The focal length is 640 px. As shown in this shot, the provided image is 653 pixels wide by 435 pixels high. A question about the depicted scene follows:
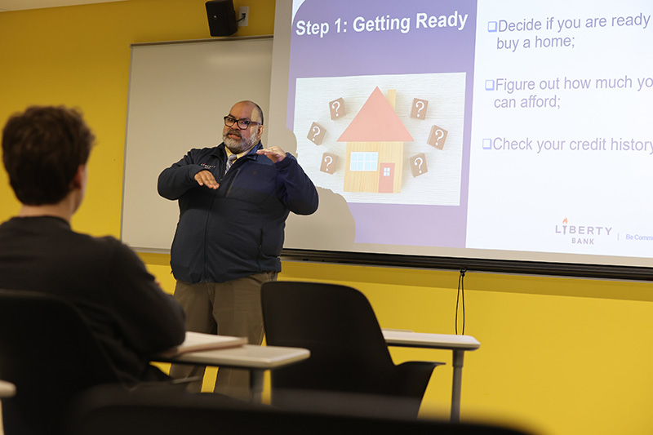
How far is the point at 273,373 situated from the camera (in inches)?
80.5

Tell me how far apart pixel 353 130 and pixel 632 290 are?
1711 mm

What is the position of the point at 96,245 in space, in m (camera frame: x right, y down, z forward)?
(-0.45, 0.05, 1.25)

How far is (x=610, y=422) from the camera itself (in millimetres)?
3314

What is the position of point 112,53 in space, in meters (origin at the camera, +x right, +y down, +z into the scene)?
(-1.52, -1.17, 4.53)

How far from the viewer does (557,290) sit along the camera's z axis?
3.41 meters

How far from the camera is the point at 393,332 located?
226cm

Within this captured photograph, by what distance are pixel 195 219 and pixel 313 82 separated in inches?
44.9

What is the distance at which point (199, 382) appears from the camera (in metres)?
3.38

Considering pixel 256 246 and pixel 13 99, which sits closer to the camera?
pixel 256 246

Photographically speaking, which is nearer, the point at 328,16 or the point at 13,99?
the point at 328,16

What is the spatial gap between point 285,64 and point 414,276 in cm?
147

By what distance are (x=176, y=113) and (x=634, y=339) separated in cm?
307

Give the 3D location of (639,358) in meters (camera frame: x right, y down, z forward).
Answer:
(1.61, 0.73, 3.28)

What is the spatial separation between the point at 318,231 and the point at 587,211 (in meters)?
1.46

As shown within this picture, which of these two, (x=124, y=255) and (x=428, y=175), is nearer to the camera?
(x=124, y=255)

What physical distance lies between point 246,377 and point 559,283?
67.7 inches

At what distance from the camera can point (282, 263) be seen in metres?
3.90

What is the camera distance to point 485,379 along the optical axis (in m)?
3.52

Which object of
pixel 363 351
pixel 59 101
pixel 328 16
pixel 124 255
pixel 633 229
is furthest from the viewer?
pixel 59 101

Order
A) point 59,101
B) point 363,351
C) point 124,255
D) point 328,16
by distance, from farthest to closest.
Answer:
point 59,101 > point 328,16 > point 363,351 > point 124,255

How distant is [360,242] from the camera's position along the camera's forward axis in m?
3.61

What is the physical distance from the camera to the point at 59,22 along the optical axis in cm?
471
